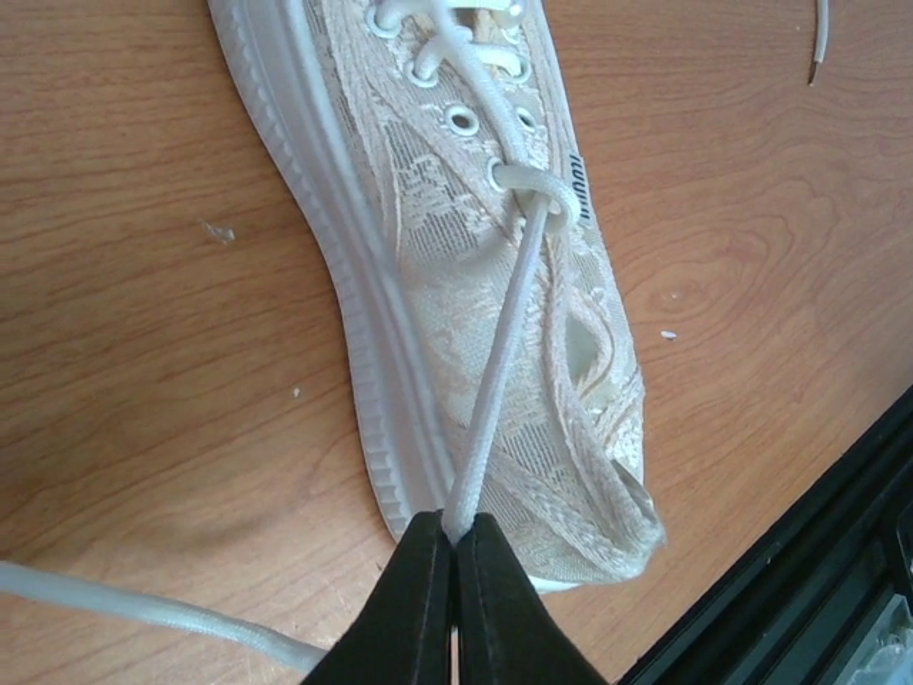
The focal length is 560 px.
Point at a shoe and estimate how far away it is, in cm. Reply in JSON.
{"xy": [414, 124], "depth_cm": 13.0}
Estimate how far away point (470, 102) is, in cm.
13.9
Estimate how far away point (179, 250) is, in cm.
15.2
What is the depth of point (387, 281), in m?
0.14
